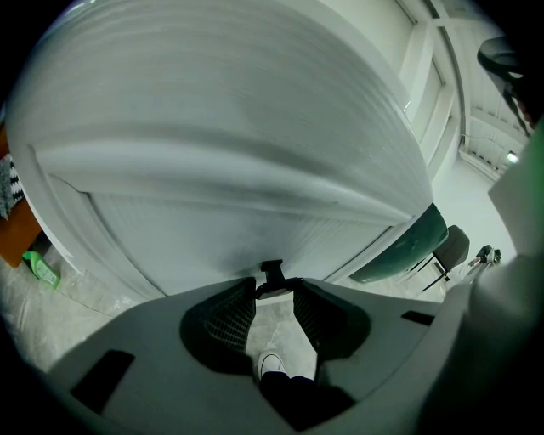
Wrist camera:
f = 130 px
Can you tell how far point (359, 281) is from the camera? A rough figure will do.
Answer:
Around 83 centimeters.
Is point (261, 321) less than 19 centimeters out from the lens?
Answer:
no
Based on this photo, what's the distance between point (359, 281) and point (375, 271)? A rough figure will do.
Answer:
Straight line: 17 centimeters.
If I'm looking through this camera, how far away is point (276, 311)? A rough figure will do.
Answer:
Its depth is about 52 centimeters.
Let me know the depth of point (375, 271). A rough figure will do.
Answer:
Looks like 71 centimeters.
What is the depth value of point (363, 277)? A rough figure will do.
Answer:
It's about 79 centimeters away.
